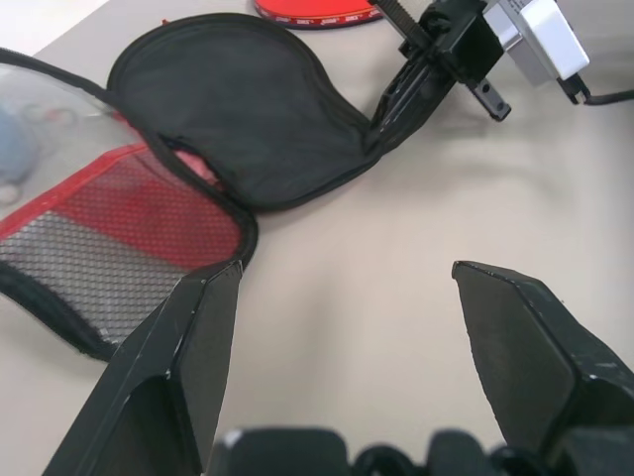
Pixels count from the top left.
Input: How far off is pixel [486, 306] from whoever took this picture?
Output: roughly 87 mm
Input: How far off is pixel [571, 401] from whoever took this picture?
Output: roughly 61 mm
Input: How far off is pixel [200, 340] from whoever took this picture?
Output: roughly 69 mm
